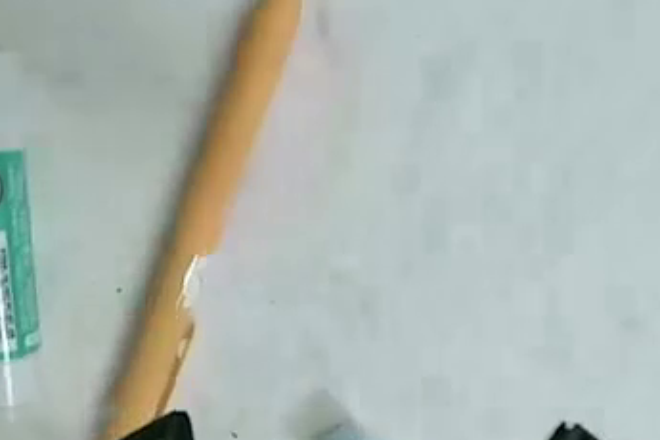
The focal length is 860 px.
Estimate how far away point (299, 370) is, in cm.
21.9
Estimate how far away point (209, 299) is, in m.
0.21
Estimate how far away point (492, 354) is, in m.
0.22
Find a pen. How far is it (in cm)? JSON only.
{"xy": [167, 330], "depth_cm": 21.2}
